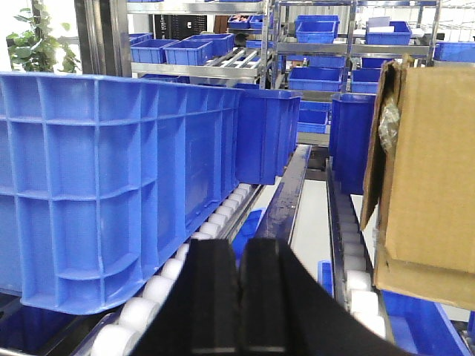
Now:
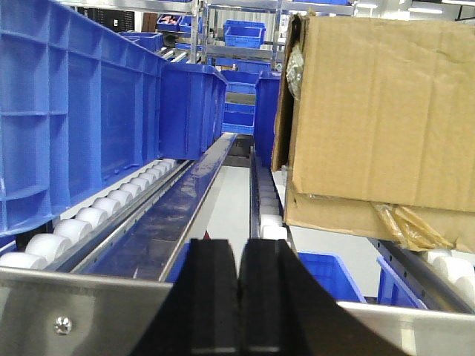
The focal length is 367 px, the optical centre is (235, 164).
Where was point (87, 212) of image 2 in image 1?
[172, 265]
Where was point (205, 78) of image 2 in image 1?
[281, 103]
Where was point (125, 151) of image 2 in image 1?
[205, 189]
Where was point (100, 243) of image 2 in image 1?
hidden
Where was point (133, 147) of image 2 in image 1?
[212, 183]
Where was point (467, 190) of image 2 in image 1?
out of view
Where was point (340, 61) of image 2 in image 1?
[444, 118]
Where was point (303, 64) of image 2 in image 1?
[398, 120]
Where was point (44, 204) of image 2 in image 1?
[136, 269]
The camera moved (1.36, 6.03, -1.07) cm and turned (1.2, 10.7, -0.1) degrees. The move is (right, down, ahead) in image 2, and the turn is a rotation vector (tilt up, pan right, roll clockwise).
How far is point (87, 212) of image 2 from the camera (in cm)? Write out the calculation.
Same point in image 1: (172, 265)
Lens distortion: small
With the camera's turn undone = (172, 265) rotated by (-1.2, -10.7, 0.1) degrees = (97, 279)
Disparity in y = 279 - 212 = 67 px
Pixels from centre = 279 - 164 = 115 px
Depth = (focal length × move down - pixels from centre × move ahead) / disparity = (367 × 6.03 - 115 × (-1.07)) / 67 = (2213.01 - (-123.05)) / 67 = 2336.06 / 67 = 34.9 cm
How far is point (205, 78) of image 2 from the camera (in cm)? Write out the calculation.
Same point in image 1: (281, 103)
Lens distortion: small
With the camera's turn undone = (281, 103) rotated by (-1.2, -10.7, 0.1) degrees = (212, 111)
Disparity in y = 111 - 78 = 33 px
Pixels from centre = 111 - 164 = -53 px
Depth = (focal length × move down - pixels from centre × move ahead) / disparity = (367 × 6.03 - (-53) × (-1.07)) / 33 = (2213.01 - 56.71) / 33 = 2156.3 / 33 = 65.3 cm
